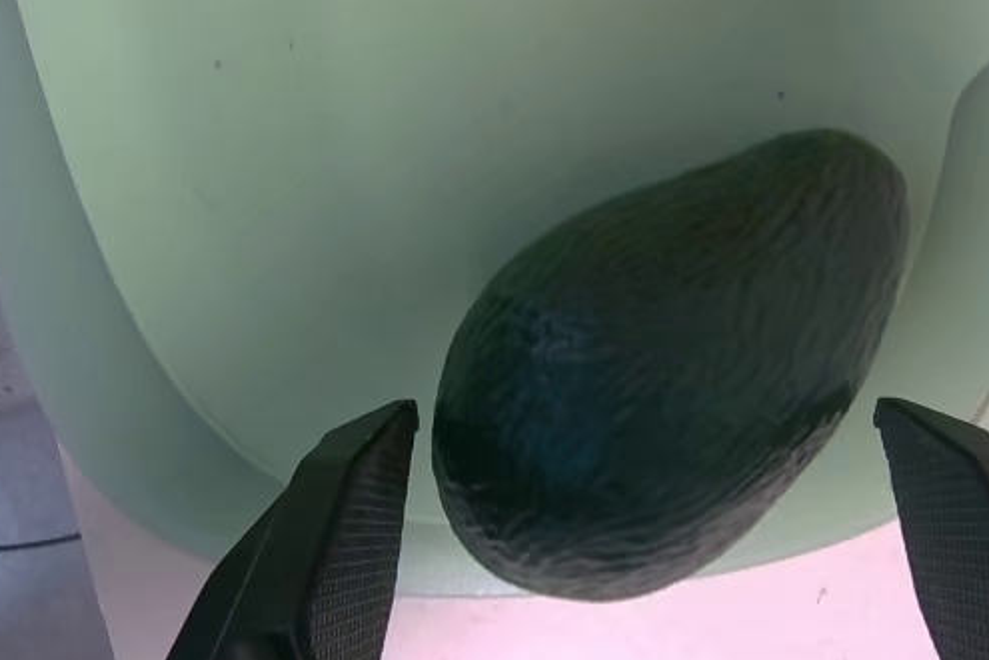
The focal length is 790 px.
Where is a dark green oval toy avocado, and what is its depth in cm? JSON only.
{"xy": [654, 369], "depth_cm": 10.4}
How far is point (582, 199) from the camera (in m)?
0.14
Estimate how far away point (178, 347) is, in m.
0.15
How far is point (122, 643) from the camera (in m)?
0.17
